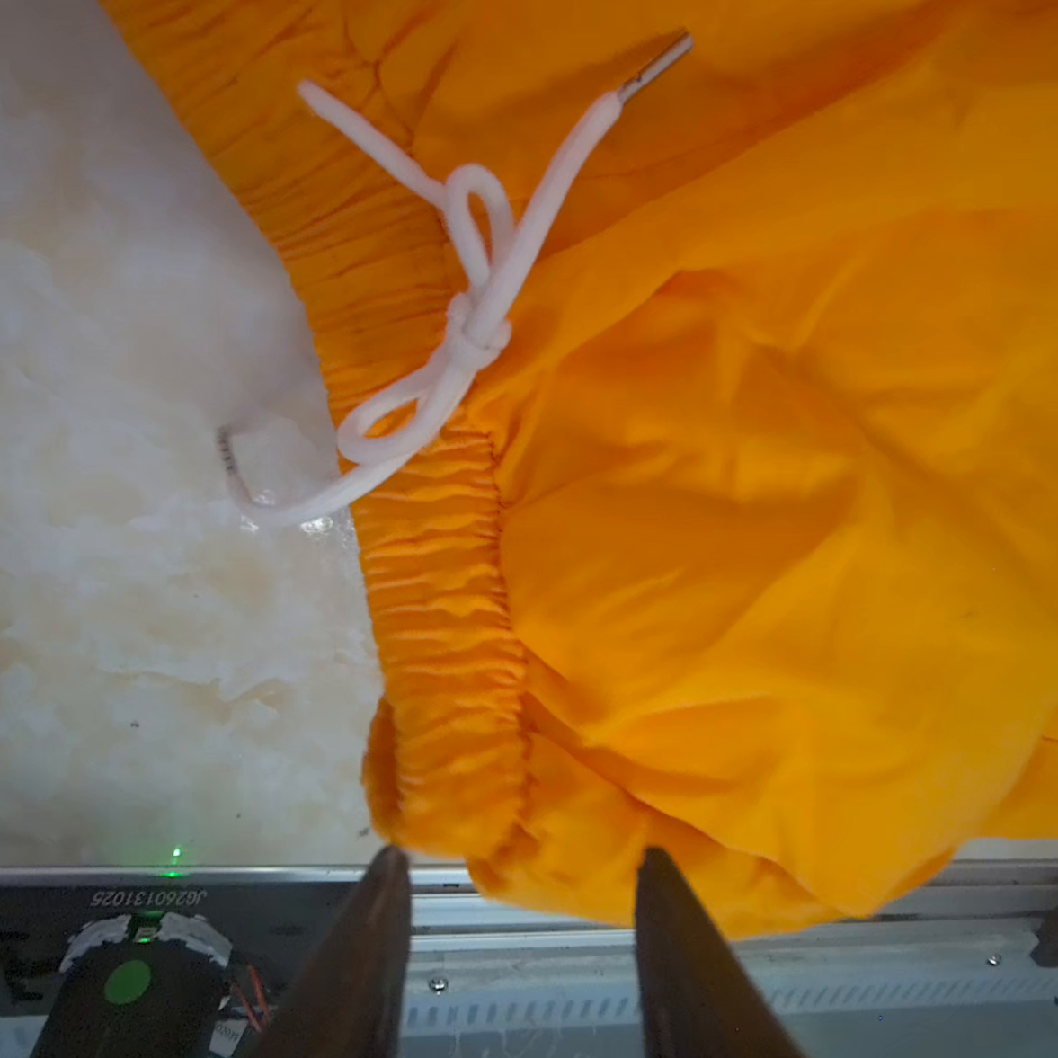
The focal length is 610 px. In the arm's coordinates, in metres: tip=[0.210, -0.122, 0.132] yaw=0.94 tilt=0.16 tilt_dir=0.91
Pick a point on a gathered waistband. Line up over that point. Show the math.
Gathered waistband: at (454, 599)
Spot straight below the gripper: (472, 617)
Gap right in the picture ≈ -0.004 m
Gap up in the picture ≈ 0.004 m
Picture right, in the arm's axes = (cos(yaw), sin(yaw)) = (cos(0.94), sin(0.94)) = (0.590, 0.808)
Picture up, in the arm's axes = (-sin(yaw), cos(yaw)) = (-0.808, 0.590)
Move = gap right * picture right + gap up * picture up = -0.004 * (0.590, 0.808) + 0.004 * (-0.808, 0.590) = (-0.006, -0.001) m
Target = tip + move = (0.210, -0.122) + (-0.006, -0.001) = (0.204, -0.123) m
Distance to move = sqrt((-0.006)^2 + (-0.001)^2) = 0.006 m
Lined up already (within 0.02 m)? 0.006 < 0.02, so yes
